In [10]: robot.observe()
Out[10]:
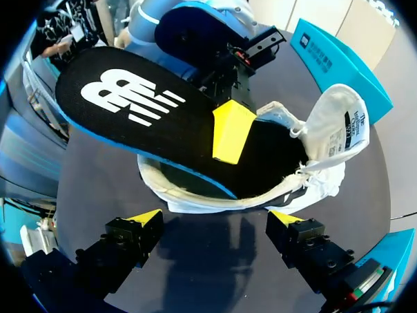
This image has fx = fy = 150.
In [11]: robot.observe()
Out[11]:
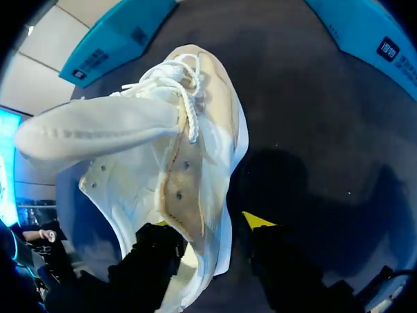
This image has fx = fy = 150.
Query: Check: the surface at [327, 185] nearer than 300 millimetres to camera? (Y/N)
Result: Y.
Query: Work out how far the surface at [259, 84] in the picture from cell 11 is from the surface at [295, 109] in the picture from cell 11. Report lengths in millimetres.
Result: 56 millimetres.
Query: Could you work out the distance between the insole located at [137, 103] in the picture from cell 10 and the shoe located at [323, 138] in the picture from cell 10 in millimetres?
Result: 150 millimetres.
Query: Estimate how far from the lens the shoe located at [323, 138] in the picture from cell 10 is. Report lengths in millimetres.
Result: 104 millimetres.
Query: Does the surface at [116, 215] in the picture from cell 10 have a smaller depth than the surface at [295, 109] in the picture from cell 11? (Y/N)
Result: N.
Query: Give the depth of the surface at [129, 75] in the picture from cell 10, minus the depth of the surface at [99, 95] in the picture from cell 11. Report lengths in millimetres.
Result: -222 millimetres.
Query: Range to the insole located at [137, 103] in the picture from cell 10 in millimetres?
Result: 67 millimetres.
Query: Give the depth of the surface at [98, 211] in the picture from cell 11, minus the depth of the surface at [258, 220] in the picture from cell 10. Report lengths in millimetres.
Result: 53 millimetres.
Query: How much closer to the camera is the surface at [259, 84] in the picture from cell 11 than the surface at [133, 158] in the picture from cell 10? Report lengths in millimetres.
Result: 51 millimetres.
